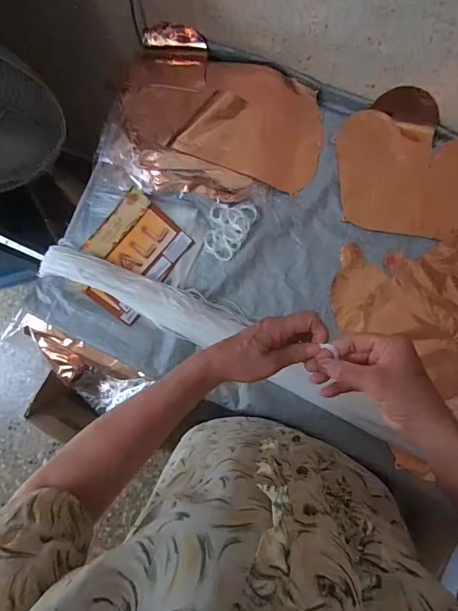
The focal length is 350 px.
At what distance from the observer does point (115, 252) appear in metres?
0.705

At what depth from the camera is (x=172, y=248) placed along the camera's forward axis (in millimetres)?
693

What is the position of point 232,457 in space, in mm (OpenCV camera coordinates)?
(3, 153, 354)

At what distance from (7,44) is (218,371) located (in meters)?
0.887

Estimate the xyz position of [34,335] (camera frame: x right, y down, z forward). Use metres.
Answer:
(-0.391, 0.060, 0.706)

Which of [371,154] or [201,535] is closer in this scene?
[201,535]

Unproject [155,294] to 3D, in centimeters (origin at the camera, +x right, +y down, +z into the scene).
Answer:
(-13.7, -2.1, 65.4)

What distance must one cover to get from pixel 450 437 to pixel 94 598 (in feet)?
1.014

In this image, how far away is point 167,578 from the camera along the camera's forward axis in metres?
0.205

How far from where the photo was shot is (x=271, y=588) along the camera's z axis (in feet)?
0.662

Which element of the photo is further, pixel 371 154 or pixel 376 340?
pixel 371 154

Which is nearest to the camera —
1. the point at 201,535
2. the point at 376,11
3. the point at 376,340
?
the point at 201,535

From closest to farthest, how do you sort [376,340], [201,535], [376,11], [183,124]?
[201,535] < [376,340] < [376,11] < [183,124]

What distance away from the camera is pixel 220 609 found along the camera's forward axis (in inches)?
7.37

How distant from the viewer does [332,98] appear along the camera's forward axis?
70.2cm

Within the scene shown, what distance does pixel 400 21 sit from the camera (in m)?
0.521

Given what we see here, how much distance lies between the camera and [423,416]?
0.334 m

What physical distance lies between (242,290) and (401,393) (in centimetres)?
38.3

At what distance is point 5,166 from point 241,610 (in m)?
0.991

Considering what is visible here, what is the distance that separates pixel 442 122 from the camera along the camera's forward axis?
0.649 metres

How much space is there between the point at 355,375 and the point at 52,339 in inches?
23.41

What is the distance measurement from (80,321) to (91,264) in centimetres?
11.3

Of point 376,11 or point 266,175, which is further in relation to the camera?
point 266,175
